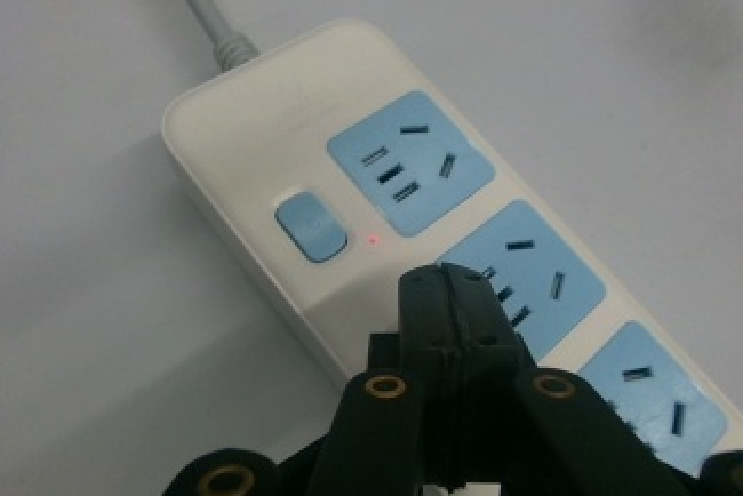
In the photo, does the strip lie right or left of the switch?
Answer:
right
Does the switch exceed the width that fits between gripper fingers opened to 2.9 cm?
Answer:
No
